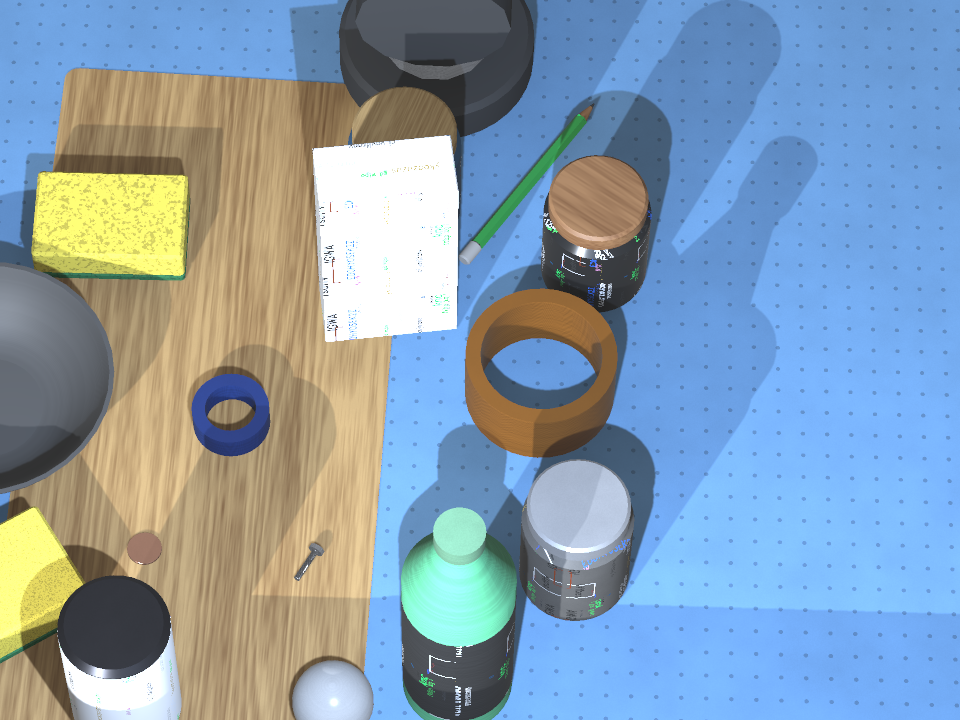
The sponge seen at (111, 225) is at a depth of 255 cm.
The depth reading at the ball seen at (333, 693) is 238 cm.
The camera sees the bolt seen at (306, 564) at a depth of 247 cm.
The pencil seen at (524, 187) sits 260 cm from the camera.
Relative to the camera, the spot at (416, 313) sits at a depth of 253 cm.
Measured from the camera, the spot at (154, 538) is 248 cm away.
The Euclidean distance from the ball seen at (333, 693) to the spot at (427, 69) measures 44 cm.
